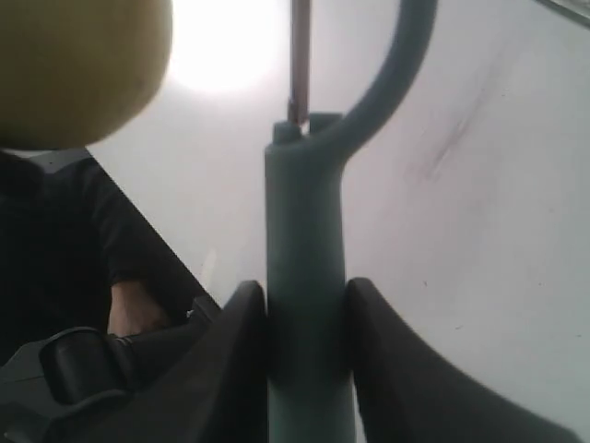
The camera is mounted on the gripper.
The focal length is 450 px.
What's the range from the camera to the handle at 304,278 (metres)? 0.103 m
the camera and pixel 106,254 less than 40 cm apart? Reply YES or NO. NO
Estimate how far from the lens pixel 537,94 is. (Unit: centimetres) 23.2 cm
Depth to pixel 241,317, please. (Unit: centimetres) 10.1 cm
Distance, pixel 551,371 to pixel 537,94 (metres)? 0.137 m
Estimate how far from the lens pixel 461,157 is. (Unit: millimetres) 259 mm
